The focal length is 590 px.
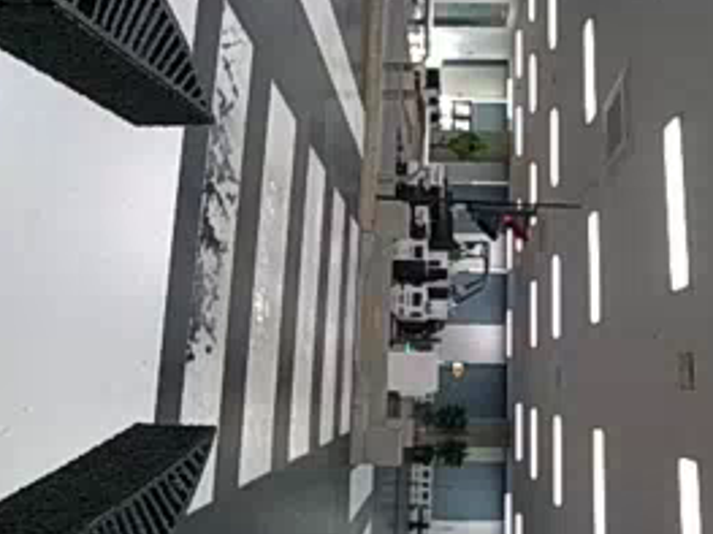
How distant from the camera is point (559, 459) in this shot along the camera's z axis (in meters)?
8.002

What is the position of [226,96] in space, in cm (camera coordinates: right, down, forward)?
(-59.4, -79.5, 282.6)

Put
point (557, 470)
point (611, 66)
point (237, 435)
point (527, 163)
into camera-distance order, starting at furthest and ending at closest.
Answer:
1. point (527, 163)
2. point (557, 470)
3. point (611, 66)
4. point (237, 435)

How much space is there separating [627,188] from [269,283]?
359.1 centimetres

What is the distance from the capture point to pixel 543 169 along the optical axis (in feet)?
32.669

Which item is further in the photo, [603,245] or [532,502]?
[532,502]

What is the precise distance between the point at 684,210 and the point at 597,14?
3733 millimetres

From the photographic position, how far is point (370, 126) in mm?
7039

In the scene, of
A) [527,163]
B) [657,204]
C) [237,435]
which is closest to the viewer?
[237,435]

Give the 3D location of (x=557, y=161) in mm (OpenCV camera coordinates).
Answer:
(3070, -1618, 8718)

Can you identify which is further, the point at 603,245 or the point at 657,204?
the point at 603,245

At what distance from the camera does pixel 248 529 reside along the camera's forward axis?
10.572 ft

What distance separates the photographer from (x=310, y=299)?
4.488 m

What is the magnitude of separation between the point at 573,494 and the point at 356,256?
405.7 centimetres

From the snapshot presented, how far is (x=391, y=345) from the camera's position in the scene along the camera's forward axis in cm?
945.7

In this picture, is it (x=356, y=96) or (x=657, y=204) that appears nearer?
(x=657, y=204)

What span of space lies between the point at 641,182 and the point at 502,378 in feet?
31.770

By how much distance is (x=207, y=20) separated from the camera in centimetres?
258.5

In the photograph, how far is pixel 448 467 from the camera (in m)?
13.991

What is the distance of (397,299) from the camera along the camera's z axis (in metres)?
9.495

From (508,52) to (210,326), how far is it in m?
10.897

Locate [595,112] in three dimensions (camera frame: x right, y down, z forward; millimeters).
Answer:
(2772, -1799, 6570)

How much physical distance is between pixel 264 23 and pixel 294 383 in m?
2.269
